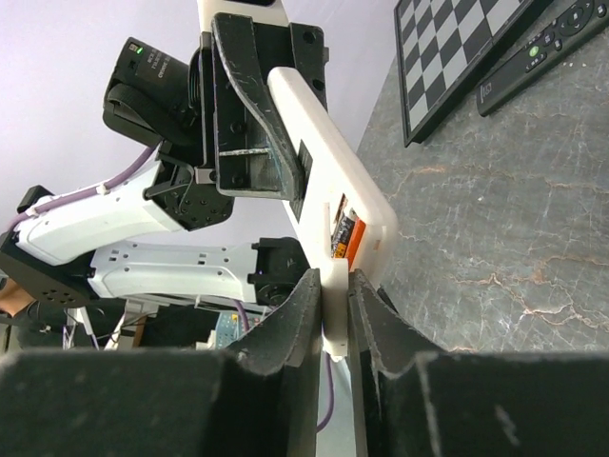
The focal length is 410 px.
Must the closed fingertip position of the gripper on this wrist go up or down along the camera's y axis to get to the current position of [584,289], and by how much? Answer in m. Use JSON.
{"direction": "down", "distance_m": 0.023}

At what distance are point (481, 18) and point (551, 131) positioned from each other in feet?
0.563

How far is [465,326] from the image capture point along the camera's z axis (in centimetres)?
35.6

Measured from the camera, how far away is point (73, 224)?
16.76 inches

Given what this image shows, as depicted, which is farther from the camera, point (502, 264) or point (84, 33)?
point (84, 33)

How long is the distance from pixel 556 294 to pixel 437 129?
26.5cm

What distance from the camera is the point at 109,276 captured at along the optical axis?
0.497 m

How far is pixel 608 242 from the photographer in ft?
0.812

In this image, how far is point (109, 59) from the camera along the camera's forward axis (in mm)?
680

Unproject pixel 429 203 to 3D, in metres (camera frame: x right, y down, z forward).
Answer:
(0.144, -0.029, 0.462)

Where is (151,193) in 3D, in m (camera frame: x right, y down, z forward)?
(-0.135, -0.031, 0.378)

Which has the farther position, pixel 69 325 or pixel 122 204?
pixel 69 325

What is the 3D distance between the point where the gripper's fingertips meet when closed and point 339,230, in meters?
0.016

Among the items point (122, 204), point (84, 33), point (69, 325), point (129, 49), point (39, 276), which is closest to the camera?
point (129, 49)

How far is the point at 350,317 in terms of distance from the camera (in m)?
0.118

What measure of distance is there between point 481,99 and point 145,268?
416 millimetres

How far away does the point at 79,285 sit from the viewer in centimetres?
50.1

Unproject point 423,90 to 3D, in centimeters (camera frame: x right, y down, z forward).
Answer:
(14.8, -17.0, 49.8)

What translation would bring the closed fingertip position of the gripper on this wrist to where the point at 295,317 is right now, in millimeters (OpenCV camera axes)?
(-13, 4, -52)

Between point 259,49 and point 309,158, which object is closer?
point 309,158

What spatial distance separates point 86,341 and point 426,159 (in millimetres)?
643

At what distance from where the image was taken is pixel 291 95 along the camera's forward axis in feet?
0.644

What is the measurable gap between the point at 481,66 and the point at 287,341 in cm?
41.9

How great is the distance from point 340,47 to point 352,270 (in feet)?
2.180

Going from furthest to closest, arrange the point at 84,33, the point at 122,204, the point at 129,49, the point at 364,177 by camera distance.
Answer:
the point at 84,33 → the point at 122,204 → the point at 129,49 → the point at 364,177

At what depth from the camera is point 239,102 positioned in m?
0.238

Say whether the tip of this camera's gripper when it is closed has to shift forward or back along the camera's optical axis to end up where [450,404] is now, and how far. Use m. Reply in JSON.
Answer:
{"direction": "back", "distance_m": 0.117}
